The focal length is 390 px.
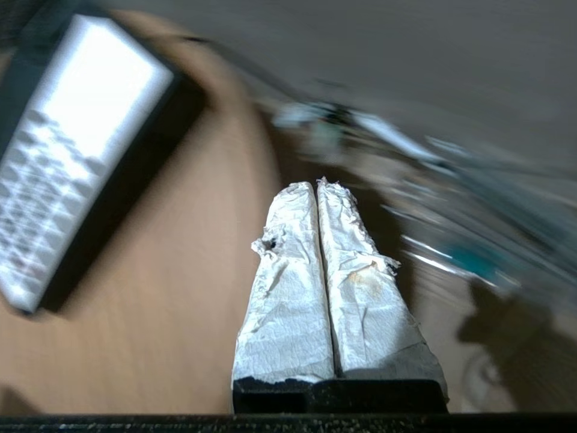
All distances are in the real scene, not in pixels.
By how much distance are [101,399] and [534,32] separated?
406mm

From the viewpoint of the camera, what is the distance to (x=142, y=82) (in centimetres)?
23.8

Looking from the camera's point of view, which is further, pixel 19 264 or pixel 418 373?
pixel 19 264

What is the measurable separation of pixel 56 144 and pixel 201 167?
10.1cm

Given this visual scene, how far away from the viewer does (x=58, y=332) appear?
307 millimetres

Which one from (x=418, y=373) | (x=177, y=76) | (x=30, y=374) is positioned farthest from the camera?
(x=30, y=374)

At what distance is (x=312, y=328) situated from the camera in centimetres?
7.7

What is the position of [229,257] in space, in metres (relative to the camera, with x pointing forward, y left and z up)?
(0.254, 0.040, -0.027)

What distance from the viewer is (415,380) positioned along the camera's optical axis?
0.07 meters

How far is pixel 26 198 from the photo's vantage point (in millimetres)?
277

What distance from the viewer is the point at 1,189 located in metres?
0.29

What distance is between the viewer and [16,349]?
32.4 centimetres

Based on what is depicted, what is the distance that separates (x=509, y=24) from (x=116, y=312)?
1.148 feet

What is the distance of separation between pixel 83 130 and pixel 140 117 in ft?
0.15

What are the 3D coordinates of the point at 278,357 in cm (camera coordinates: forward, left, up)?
(7.2, 0.2, -2.7)

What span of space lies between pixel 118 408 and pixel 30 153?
19.6 centimetres

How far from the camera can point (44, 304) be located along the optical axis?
282 mm

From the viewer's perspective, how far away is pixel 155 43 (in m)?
0.24

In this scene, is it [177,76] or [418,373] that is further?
[177,76]

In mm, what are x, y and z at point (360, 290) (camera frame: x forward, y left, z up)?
(84, -15, -16)

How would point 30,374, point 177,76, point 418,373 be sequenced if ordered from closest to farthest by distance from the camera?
point 418,373 → point 177,76 → point 30,374

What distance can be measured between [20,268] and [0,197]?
5.8 centimetres

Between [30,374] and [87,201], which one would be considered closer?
[87,201]
